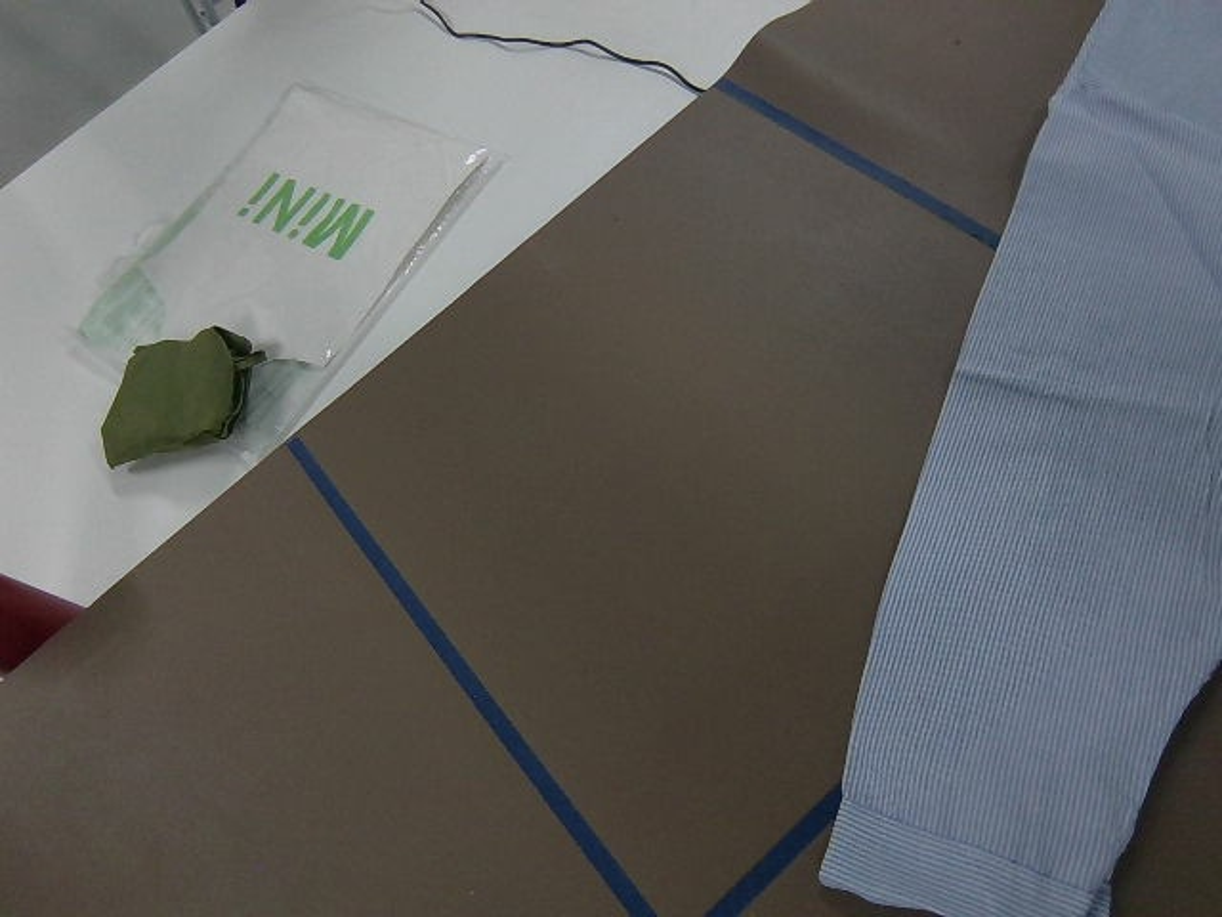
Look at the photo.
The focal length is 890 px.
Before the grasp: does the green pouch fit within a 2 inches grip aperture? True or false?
False.

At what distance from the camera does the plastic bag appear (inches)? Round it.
33 inches.

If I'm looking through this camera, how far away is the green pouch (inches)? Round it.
29 inches.

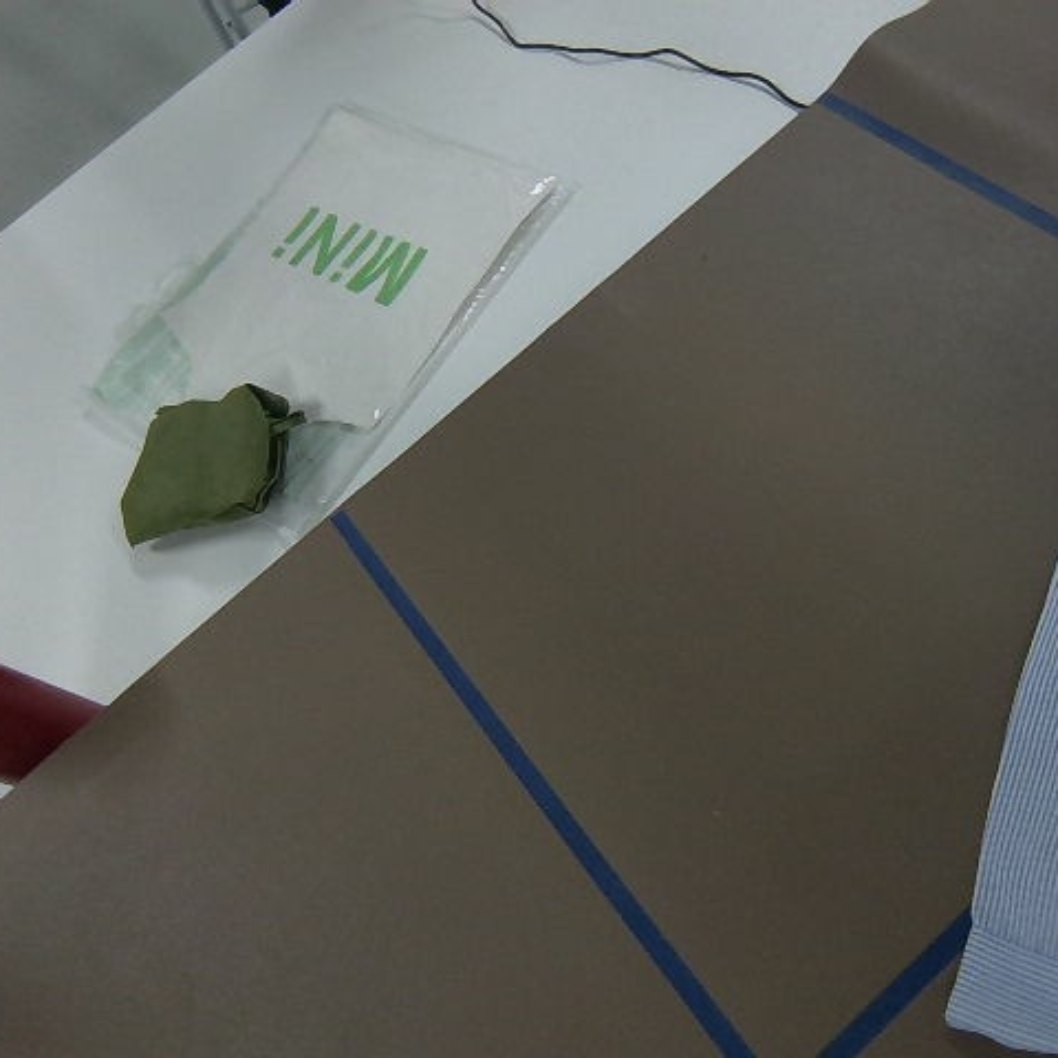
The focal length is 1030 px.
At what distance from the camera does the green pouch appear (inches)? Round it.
29 inches.

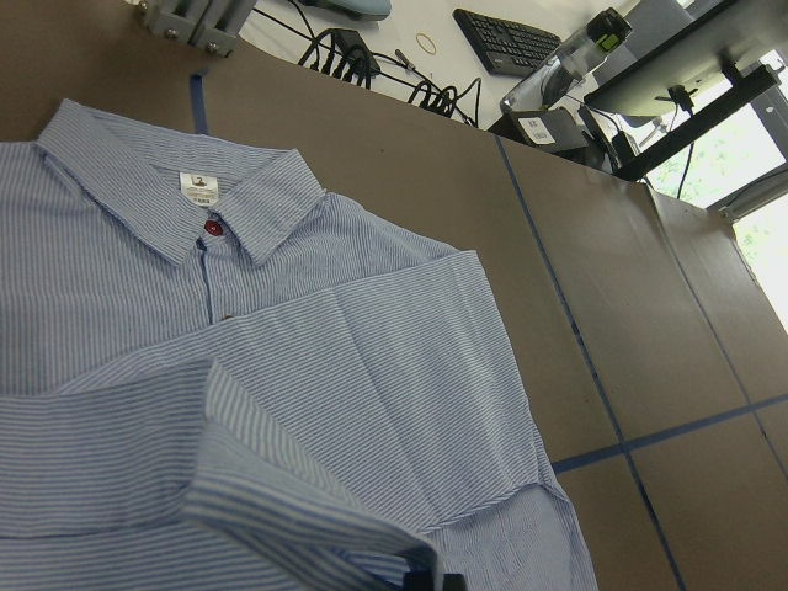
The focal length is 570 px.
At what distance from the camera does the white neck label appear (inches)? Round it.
15 inches.

